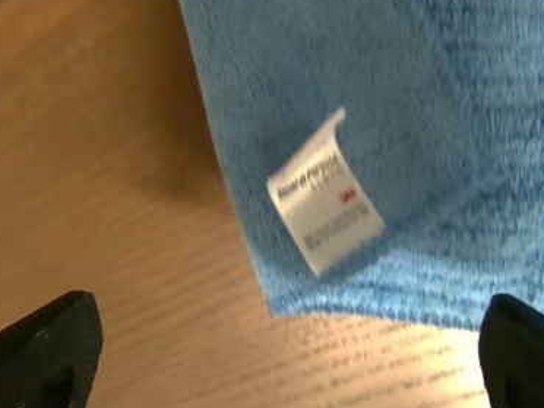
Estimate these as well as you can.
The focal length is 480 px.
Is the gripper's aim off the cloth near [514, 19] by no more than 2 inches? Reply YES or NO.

NO

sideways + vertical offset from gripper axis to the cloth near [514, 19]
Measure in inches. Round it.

right by 2 inches, up by 2 inches

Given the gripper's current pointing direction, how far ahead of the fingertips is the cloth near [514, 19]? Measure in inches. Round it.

around 2 inches

